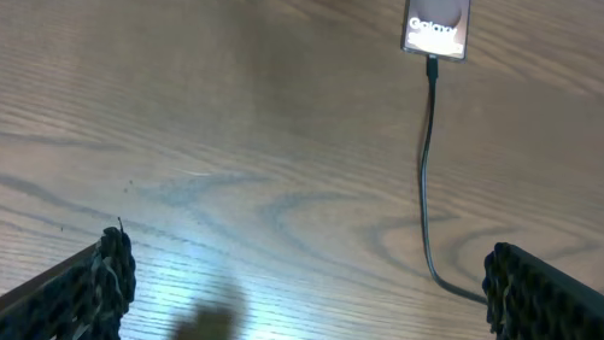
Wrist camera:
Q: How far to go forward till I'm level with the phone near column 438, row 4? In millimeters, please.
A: Approximately 402mm.
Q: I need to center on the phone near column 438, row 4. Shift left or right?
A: Right.
